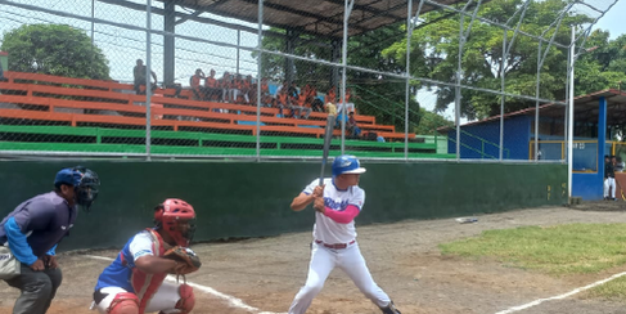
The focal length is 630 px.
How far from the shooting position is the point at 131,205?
11.2m

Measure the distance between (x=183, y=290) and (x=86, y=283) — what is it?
3.46 meters

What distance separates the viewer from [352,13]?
2151 cm

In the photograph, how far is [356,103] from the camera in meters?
18.5

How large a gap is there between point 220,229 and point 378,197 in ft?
16.4

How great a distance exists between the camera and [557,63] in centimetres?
3625

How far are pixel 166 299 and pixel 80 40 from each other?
24.3ft

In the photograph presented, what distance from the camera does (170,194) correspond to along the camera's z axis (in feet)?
38.8

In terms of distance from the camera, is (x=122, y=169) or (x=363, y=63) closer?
(x=122, y=169)

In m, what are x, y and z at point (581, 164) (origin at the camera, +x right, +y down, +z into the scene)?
(12.03, 0.32, 28.04)

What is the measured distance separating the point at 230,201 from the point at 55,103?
3.80 m

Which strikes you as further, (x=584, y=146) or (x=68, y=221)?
(x=584, y=146)

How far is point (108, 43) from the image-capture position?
11.2 metres

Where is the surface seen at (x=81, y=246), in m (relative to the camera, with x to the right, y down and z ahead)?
(-3.82, 1.48, 10.55)

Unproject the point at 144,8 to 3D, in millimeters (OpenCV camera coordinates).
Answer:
(-3121, -2753, 11907)

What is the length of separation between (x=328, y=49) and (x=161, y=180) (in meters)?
11.2

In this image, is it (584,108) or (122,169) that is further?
(584,108)

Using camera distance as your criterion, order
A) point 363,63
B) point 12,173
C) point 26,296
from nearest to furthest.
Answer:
point 26,296 < point 12,173 < point 363,63

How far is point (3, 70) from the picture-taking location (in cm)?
1000

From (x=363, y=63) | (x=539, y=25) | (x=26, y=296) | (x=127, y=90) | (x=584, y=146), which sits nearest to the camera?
(x=26, y=296)

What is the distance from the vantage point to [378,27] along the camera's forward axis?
22.5 metres

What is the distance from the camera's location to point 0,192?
9527mm

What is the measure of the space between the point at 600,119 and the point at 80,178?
25524 mm
